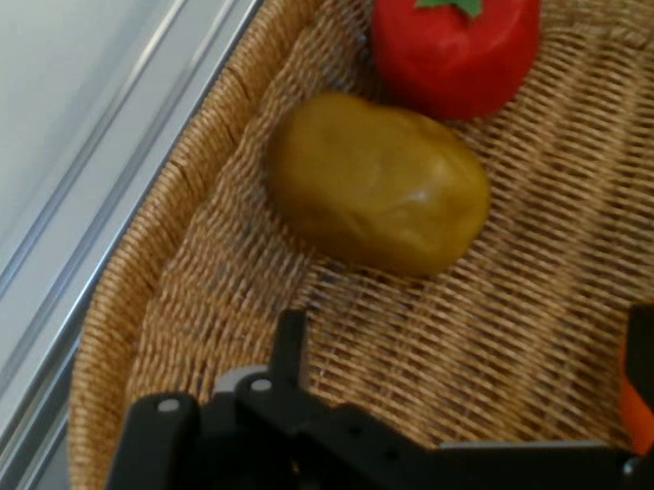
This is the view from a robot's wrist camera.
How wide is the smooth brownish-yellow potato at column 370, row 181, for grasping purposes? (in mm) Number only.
63
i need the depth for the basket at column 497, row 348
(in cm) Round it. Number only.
28
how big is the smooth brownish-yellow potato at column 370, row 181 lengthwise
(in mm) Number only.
88
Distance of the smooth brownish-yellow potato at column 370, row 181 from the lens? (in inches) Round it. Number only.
10
